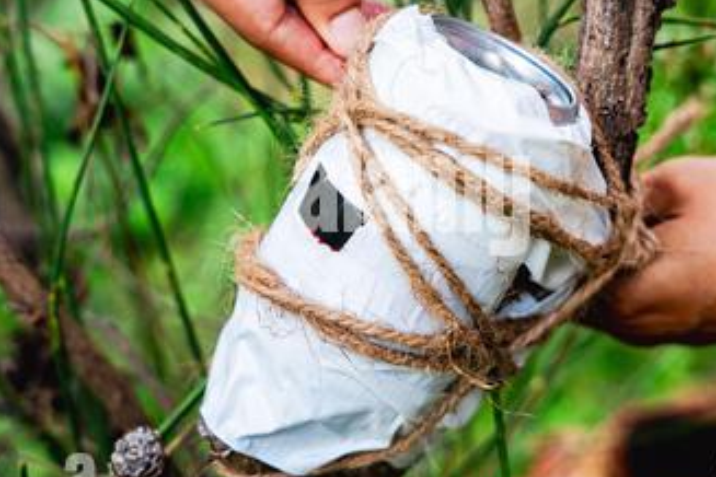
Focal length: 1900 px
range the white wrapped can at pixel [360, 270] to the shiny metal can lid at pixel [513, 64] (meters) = 0.067
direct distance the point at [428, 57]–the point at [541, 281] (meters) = 0.068
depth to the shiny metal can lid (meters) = 0.494
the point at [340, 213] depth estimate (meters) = 0.490
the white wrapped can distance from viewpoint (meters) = 0.488
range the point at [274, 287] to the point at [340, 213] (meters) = 0.027
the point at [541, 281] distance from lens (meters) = 0.508
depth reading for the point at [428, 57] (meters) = 0.489
